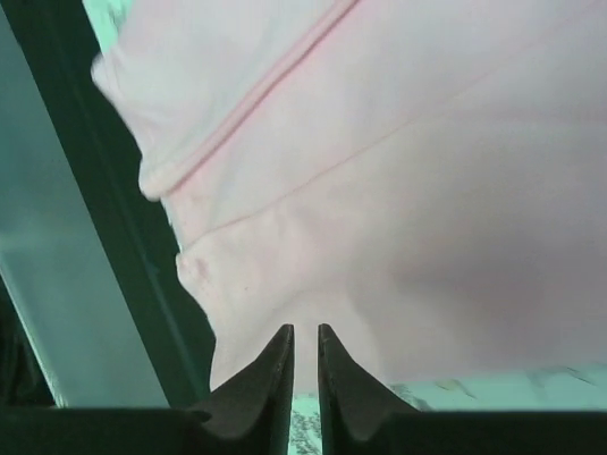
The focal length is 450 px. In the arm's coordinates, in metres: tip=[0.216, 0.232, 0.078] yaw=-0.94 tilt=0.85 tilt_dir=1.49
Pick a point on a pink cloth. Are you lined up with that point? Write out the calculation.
Pink cloth: at (430, 178)
Spot straight below the gripper: (404, 280)
Error right in the picture ≈ 0.009 m
Error up in the picture ≈ 0.045 m
Picture right, in the arm's axes = (cos(yaw), sin(yaw)) = (cos(-0.94), sin(-0.94)) = (0.590, -0.808)
Picture up, in the arm's axes = (-sin(yaw), cos(yaw)) = (0.808, 0.590)
Move = error right × picture right + error up × picture up = 0.009 × (0.590, -0.808) + 0.045 × (0.808, 0.590) = (0.042, 0.019) m
Goal = tip + move = (0.216, 0.232) + (0.042, 0.019) = (0.258, 0.251) m
Distance to move = √(0.042² + 0.019²) = 0.046 m
Lined up (within 0.02 m)? 0.046 ≥ 0.02, so no
